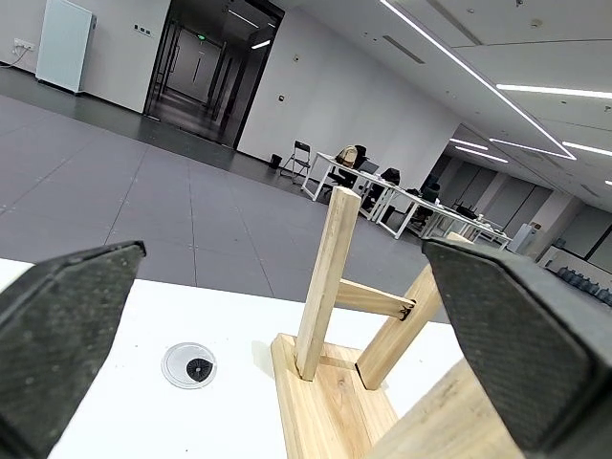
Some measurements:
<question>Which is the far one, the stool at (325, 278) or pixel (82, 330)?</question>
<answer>stool at (325, 278)</answer>
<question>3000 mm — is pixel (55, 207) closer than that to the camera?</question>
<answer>yes</answer>
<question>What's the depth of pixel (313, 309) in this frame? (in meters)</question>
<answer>0.322</answer>
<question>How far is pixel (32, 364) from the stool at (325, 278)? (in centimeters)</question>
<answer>26.1</answer>
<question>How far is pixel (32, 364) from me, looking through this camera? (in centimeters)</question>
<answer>5.2</answer>
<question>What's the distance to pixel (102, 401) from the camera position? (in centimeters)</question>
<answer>25.9</answer>
